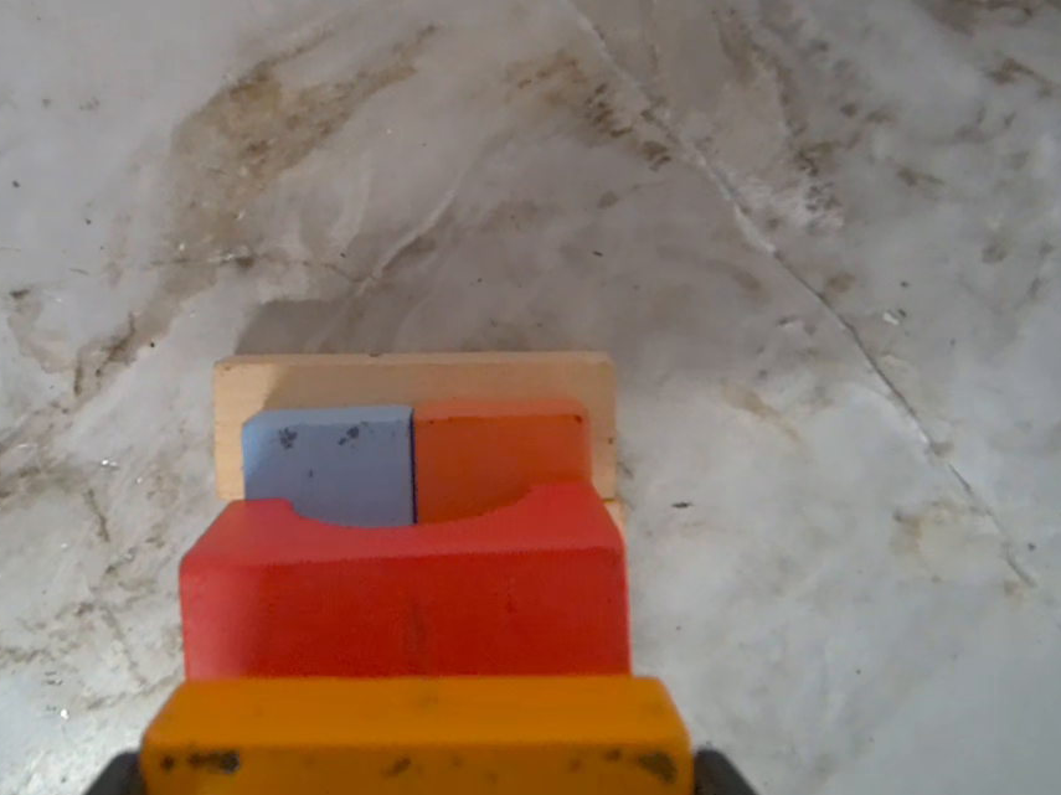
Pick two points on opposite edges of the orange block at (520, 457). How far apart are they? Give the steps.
Actual size ~ 2.9 cm
Opposite edges: (413, 462), (588, 454)
Size in the image = sqrt((588 - 413)**2 + (462 - 454)**2) = 175 px
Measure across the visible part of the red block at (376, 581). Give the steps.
Actual size ~ 5.9 cm
Opposite edges: (180, 584), (625, 578)
Size in the image = sqrt((625 - 180)**2 + (584 - 578)**2) = 445 px
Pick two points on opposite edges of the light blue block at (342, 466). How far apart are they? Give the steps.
Actual size ~ 2.8 cm
Opposite edges: (243, 466), (412, 466)
Size in the image = 412 - 243 = 169 px
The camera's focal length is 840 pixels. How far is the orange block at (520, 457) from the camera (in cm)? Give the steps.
Distance = focal length * actual size / size in the image = 840 * 2.9 / 175 = 13.9 cm
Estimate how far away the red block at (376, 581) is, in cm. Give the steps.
Distance = focal length * actual size / size in the image = 840 * 5.9 / 445 = 11.1 cm
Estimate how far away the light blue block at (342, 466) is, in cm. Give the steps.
Distance = focal length * actual size / size in the image = 840 * 2.8 / 169 = 13.9 cm
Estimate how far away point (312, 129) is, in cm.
16.6
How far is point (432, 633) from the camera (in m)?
0.110
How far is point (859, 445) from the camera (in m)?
0.165
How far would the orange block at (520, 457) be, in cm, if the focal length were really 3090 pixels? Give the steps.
Distance = focal length * actual size / size in the image = 3090 * 2.9 / 175 = 51.2 cm
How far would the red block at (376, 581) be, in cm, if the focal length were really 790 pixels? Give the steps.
Distance = focal length * actual size / size in the image = 790 * 5.9 / 445 = 10.5 cm
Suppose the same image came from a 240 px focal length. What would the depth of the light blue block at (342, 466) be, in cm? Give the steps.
Distance = focal length * actual size / size in the image = 240 * 2.8 / 169 = 4.0 cm
